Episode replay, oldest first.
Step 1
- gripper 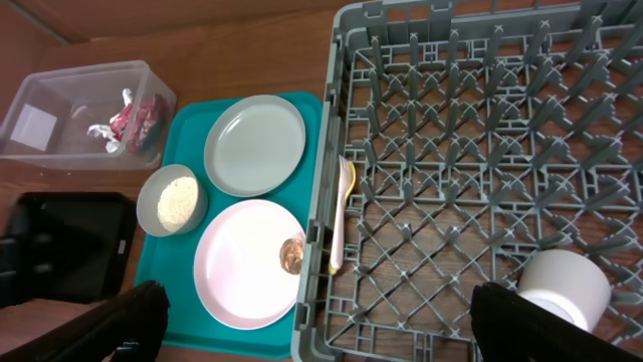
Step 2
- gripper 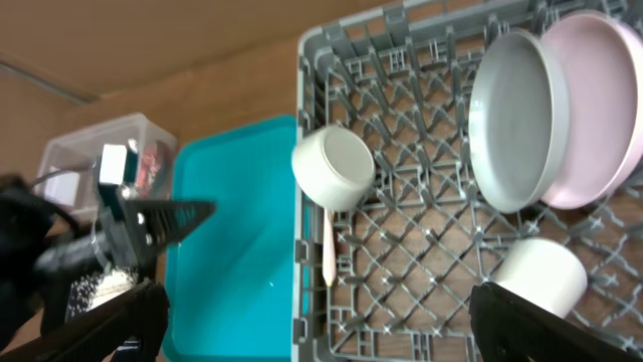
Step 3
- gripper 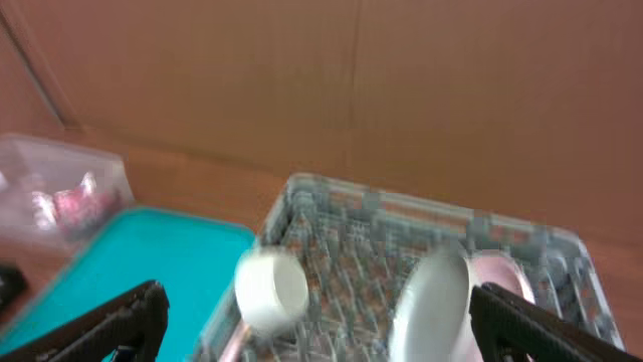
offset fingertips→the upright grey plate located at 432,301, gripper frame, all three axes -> Right 14.9 centimeters, down 25.4 centimeters, forward 25.4 centimeters
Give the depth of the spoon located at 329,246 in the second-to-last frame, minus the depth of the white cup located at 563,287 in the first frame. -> 17.0 centimeters
